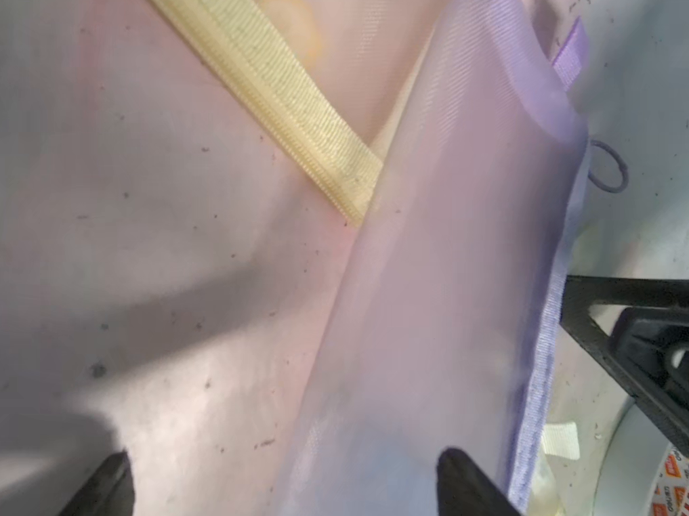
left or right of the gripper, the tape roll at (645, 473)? Right.
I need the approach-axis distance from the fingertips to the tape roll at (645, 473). Approx. 4.2 inches.
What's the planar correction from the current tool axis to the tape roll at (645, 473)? Right by 8.2 inches, down by 6.4 inches.
